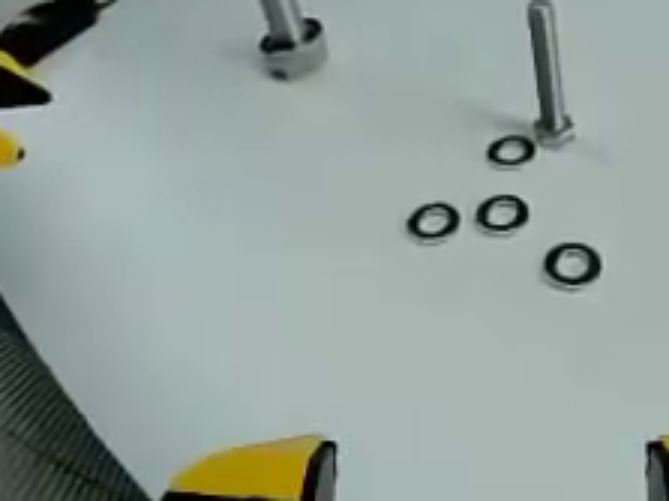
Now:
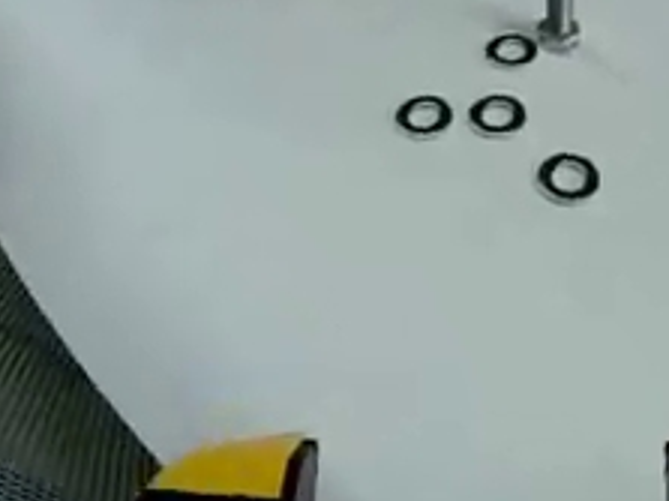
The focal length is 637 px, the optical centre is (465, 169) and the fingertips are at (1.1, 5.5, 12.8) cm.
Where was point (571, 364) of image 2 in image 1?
[581, 436]
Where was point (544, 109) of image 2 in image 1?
[545, 204]
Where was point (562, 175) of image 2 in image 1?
[566, 264]
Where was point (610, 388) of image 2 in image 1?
[619, 454]
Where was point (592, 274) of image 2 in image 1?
[596, 352]
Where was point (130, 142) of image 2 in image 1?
[162, 267]
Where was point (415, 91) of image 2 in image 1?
[424, 199]
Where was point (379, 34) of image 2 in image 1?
[384, 147]
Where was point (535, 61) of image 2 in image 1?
[534, 159]
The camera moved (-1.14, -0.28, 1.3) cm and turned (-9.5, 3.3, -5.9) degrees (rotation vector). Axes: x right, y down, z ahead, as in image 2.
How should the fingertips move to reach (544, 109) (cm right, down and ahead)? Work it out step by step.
Match in image 1: (545, 204)
Lens distortion: small
Corrected for the turn = (545, 204) rotated by (9.5, -3.3, 5.9) degrees = (510, 104)
Parallax in x = 510 − 544 = -34 px
Pixels from centre = 510 − 465 = 45 px
Depth = (focal length × move right − pixels from centre × move ahead) / parallax = (637 × (-1.14) − 45 × 1.3) / (-34) = (-726.18 − 58.5) / (-34) = -784.68 / (-34) = 23.1 cm
Right of the camera = (x − centre x) × depth / focal length = (544 − 465) × 23.1 / 637 = 2.9 cm
Down from the camera = (y − centre y) × depth / focal length = (109 − 169) × 23.1 / 637 = -2.2 cm
Offset = (right, down, depth) − fingertips = (2.9, -2.2, 23.1) − (1.1, 5.5, 12.8) = (1.8, -7.7, 10.3) cm
Between the fingers? no
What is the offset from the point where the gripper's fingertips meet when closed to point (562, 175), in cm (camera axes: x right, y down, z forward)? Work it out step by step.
Match in image 1: (566, 264)
Lens distortion: small
Corrected for the turn = (566, 264) rotated by (9.5, -3.3, 5.9) degrees = (523, 165)
Parallax in x = 523 − 562 = -39 px
Pixels from centre = 523 − 465 = 58 px
Depth = (focal length × move right − pixels from centre × move ahead) / parallax = (637 × (-1.14) − 58 × 1.3) / (-39) = (-726.18 − 75.4) / (-39) = -801.58 / (-39) = 20.6 cm
Right of the camera = (x − centre x) × depth / focal length = (562 − 465) × 20.6 / 637 = 3.1 cm
Down from the camera = (y − centre y) × depth / focal length = (175 − 169) × 20.6 / 637 = 0.2 cm
Offset = (right, down, depth) − fingertips = (3.1, 0.2, 20.6) − (1.1, 5.5, 12.8) = (2.0, -5.3, 7.8) cm
Between the fingers? no
